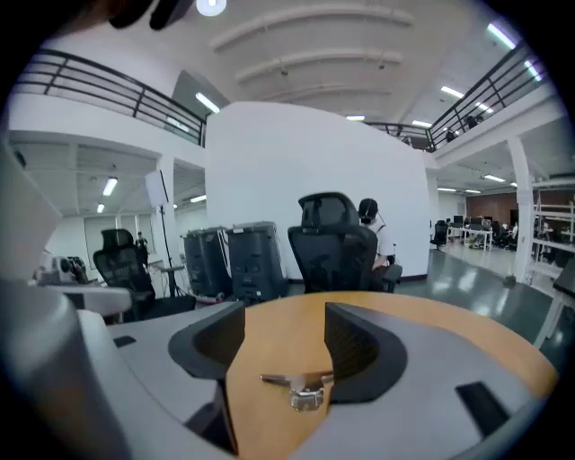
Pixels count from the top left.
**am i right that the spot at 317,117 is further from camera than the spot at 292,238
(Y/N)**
Y.

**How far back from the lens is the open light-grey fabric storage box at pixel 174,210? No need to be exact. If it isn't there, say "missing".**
missing

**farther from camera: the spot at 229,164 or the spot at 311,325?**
The spot at 229,164.

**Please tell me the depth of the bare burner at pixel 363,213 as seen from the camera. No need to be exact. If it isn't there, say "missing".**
missing

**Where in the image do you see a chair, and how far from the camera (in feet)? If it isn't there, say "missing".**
337,242, 2 ft

